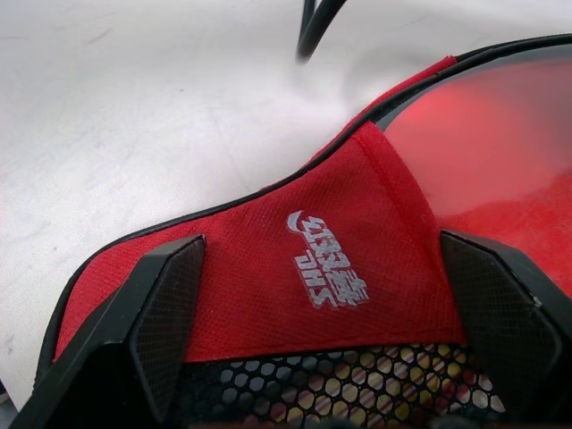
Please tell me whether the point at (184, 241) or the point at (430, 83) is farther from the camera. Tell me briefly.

It would be the point at (430, 83).

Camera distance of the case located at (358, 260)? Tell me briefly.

Roughly 10 centimetres from the viewpoint.

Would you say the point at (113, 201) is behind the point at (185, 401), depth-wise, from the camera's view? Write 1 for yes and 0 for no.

1

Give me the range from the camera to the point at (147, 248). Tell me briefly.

Looks like 11 centimetres.

